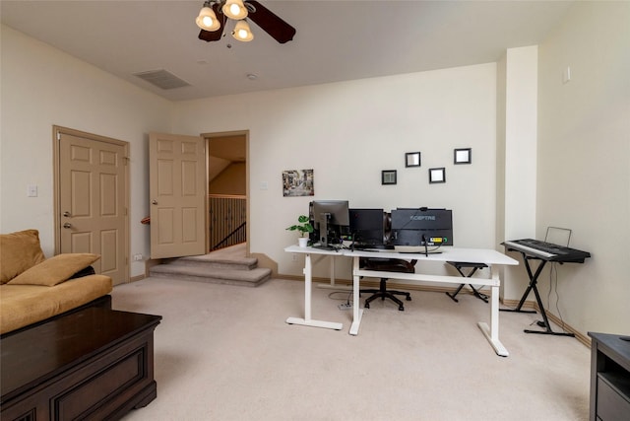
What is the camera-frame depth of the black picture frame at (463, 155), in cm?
339.3
